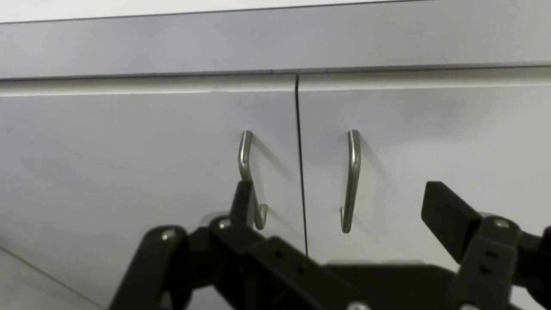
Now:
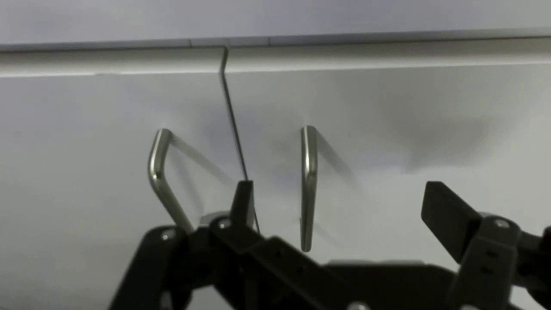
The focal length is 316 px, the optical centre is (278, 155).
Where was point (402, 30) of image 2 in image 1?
[424, 63]
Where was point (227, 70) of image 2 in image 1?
[299, 89]
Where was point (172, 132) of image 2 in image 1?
[253, 133]
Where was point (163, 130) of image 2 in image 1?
[247, 131]
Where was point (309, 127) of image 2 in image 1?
[354, 131]
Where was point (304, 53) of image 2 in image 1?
[353, 78]
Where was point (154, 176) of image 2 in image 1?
[243, 164]
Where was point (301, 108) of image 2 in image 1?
[349, 117]
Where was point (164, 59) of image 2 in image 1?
[254, 82]
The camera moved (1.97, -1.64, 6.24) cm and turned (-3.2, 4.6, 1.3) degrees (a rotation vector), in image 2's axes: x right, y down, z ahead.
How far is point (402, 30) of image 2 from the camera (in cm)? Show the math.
Match in image 1: (424, 63)
Lens distortion: small
With the camera's turn undone = (424, 63) rotated by (3.2, -4.6, -1.3) degrees = (394, 44)
Disparity in y = 44 − 30 = 14 px
Pixels from centre = 44 − 155 = -111 px
Depth = (focal length × move down − pixels from centre × move ahead) / disparity = (316 × (-1.64) − (-111) × 6.24) / 14 = (-518.24 − (-692.64)) / 14 = 174.4 / 14 = 12.5 cm
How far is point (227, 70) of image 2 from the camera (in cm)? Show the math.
Match in image 1: (299, 89)
Lens distortion: small
With the camera's turn undone = (299, 89) rotated by (3.2, -4.6, -1.3) degrees = (272, 70)
Disparity in x = 272 − 227 = 45 px
Pixels from centre = 272 − 278 = -6 px
Depth = (focal length × move right − pixels from centre × move ahead) / disparity = (316 × 1.97 − (-6) × 6.24) / 45 = (622.52 − (-37.44)) / 45 = 659.96 / 45 = 14.7 cm
